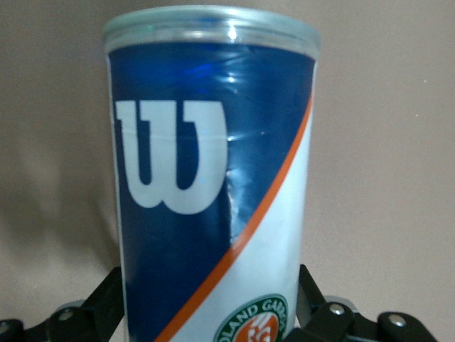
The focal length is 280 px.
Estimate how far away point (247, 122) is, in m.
0.088
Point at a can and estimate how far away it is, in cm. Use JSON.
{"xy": [210, 82], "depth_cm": 8.3}
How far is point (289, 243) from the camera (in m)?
0.110
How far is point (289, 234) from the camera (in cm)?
10.9
